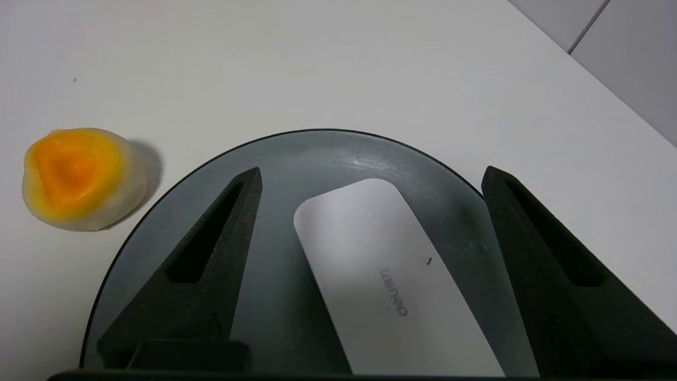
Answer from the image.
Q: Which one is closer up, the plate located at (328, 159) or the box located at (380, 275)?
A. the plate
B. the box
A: B
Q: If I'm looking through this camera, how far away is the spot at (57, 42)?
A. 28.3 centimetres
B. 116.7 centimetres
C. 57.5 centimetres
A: A
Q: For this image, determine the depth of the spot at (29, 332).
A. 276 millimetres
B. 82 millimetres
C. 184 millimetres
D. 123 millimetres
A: C
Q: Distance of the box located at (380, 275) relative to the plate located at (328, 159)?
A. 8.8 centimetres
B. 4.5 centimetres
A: A
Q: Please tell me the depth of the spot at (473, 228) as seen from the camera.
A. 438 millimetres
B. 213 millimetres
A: B
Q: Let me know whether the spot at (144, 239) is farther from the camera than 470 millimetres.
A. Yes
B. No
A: B
